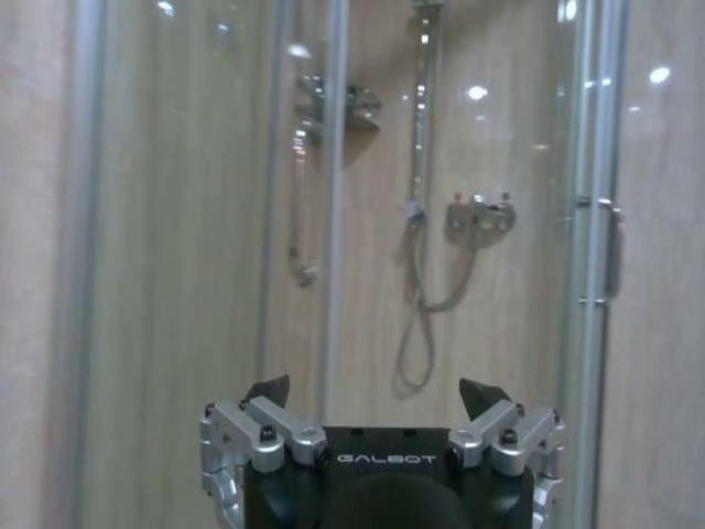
[request] Which is the more faraway one, the surface at (355, 175) or the surface at (627, 434)?
A) the surface at (627, 434) B) the surface at (355, 175)
[reply] B
[request] which is nearer, the surface at (655, 349) or the surface at (324, 213)
A) the surface at (324, 213) B) the surface at (655, 349)
[reply] A
[request] Do you think the surface at (370, 266) or the surface at (120, 61) is closer to the camera?
A) the surface at (120, 61) B) the surface at (370, 266)
[reply] A
[request] The surface at (679, 488) is how far from the camera?
A) 51 cm B) 91 cm
[reply] B
